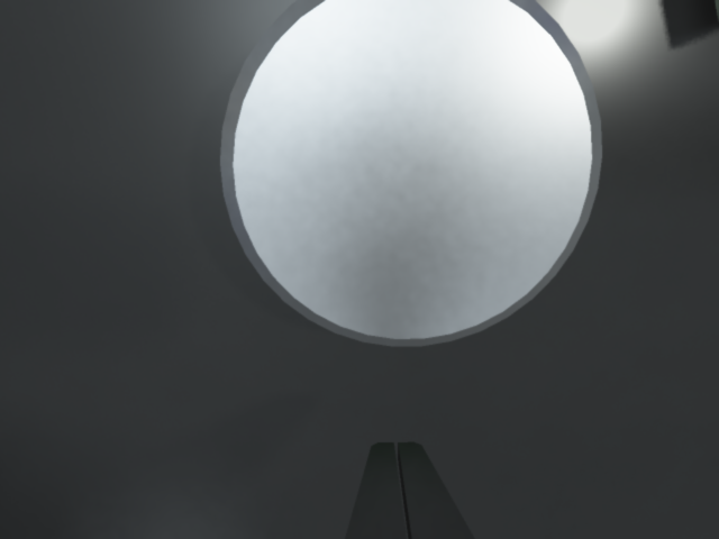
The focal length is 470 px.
Input: Say how far the can at (410, 162) is from point (564, 445). I need it in mm. Just the number.
Output: 120
Input: depth of the can at (410, 162)
I need it in mm. Just the number.
Output: 101
Input: If I'm looking through this camera, how far away is point (8, 509)? I need it in mm. Just the number.
Output: 176
Input: What's the depth to point (82, 75)? I need it in mm. Just the number.
Output: 130
Input: Which of the two, point (483, 192) or point (119, 346), is further from the camera?
Output: point (119, 346)
Input: How far is point (366, 215) from where the picture was taken? I need it in mm. Just the number.
Output: 105
Input: Depth of point (411, 372) from the viewer? I need it in mm. Just the number.
Output: 156
